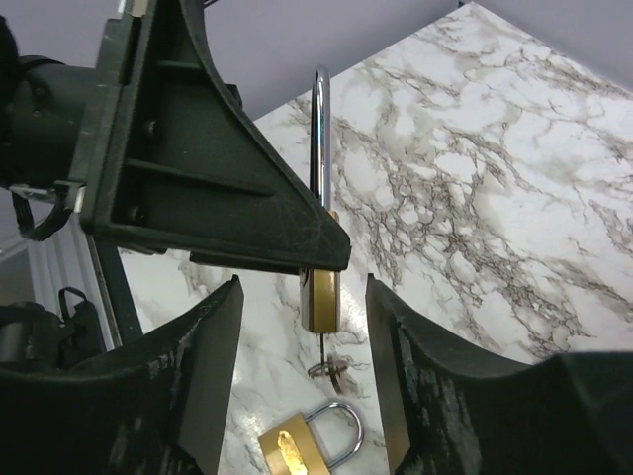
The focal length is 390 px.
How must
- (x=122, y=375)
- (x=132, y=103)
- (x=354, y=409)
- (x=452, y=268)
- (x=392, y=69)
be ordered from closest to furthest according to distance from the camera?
1. (x=122, y=375)
2. (x=132, y=103)
3. (x=354, y=409)
4. (x=452, y=268)
5. (x=392, y=69)

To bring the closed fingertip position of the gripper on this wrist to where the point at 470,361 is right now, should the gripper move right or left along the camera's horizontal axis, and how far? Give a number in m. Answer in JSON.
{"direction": "right", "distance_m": 0.035}

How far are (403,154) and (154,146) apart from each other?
443 millimetres

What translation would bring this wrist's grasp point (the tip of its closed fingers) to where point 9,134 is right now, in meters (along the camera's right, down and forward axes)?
(-0.115, -0.061, 0.001)

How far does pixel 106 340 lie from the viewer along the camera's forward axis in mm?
488

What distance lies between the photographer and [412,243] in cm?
46.7

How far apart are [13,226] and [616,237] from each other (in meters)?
0.820

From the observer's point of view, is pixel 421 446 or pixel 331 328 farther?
pixel 331 328

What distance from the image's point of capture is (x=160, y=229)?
13.2 cm

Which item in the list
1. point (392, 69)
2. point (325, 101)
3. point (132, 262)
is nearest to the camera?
point (325, 101)

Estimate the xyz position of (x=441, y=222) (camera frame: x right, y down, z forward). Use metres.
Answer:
(0.149, -0.021, 0.473)

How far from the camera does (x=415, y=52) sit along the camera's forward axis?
629 mm

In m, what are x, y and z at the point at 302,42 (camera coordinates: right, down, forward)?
(-0.027, -0.311, 0.608)

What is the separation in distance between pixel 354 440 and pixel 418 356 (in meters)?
0.346

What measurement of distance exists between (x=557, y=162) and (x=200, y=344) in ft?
1.709

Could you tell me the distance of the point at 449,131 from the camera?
0.539 meters

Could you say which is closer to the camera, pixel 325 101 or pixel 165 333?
pixel 165 333

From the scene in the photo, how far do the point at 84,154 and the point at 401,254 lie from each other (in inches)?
14.88

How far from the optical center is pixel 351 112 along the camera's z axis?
23.32 inches

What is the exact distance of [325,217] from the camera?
13.8 centimetres

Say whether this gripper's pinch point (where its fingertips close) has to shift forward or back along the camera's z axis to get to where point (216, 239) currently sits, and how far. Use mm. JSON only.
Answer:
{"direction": "back", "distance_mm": 18}

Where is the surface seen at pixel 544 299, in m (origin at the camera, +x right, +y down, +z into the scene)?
(0.238, 0.063, 0.406)

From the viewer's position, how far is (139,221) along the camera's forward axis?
13.0 cm

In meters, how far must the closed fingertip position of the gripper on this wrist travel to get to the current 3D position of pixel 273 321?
0.317

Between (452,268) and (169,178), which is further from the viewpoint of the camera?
(452,268)

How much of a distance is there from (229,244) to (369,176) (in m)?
0.417

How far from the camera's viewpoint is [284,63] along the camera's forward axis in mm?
619
